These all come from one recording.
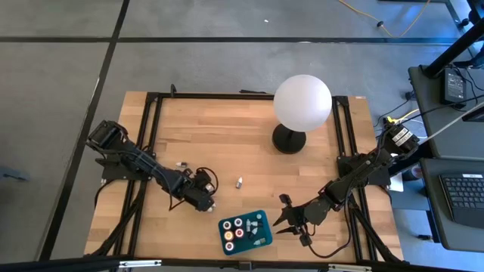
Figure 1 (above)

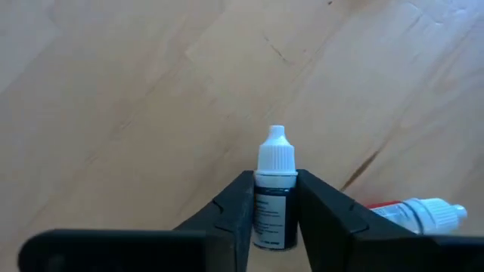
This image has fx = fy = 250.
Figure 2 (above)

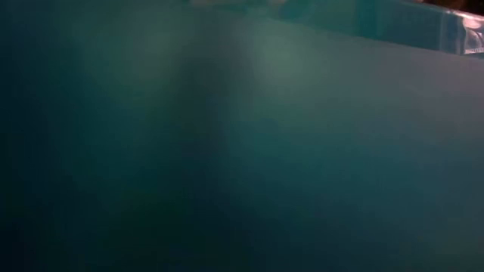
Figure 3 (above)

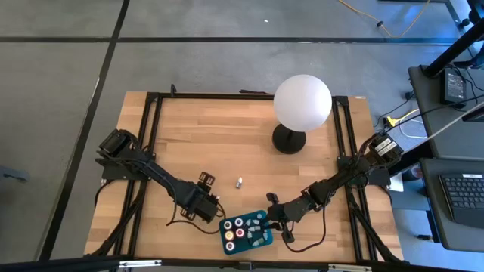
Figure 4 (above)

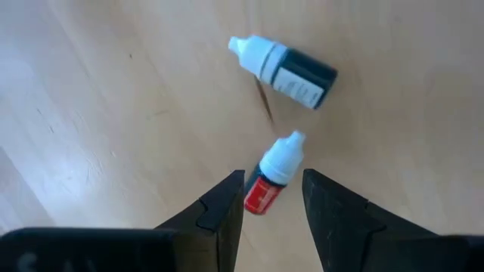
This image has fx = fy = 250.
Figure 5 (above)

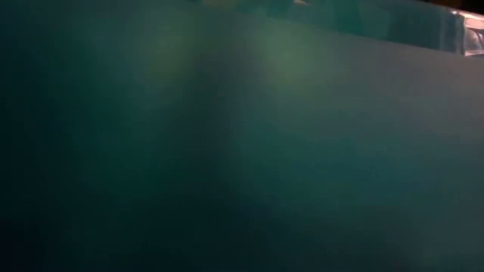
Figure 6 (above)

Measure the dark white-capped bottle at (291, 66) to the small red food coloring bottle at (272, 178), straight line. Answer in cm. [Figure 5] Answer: Around 5.4 cm.
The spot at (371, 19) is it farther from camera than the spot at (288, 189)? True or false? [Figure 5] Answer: False.
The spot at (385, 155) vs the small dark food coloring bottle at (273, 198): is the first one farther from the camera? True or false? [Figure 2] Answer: True.
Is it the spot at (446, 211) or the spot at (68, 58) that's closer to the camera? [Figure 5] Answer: It looks like the spot at (446, 211) is nearer.
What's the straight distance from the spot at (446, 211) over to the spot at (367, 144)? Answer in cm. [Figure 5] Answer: It's about 4.8 cm.
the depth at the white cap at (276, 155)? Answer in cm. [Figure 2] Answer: The white cap at (276, 155) sits about 9.9 cm away.
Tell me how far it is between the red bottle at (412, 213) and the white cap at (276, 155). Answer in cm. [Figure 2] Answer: The distance is about 6.2 cm.
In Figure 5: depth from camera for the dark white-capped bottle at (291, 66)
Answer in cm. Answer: The dark white-capped bottle at (291, 66) sits about 10.5 cm away.
